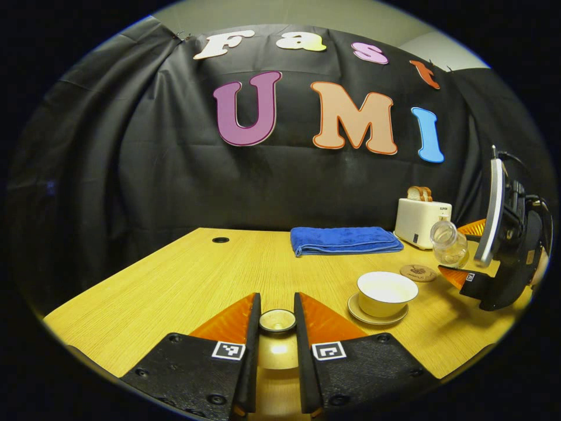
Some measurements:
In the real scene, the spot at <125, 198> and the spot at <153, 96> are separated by 45.6 centimetres, point to point.
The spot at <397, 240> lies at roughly 49.6 centimetres from the camera.
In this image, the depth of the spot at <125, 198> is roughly 49.7 centimetres.
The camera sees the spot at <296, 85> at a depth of 54.6 centimetres.
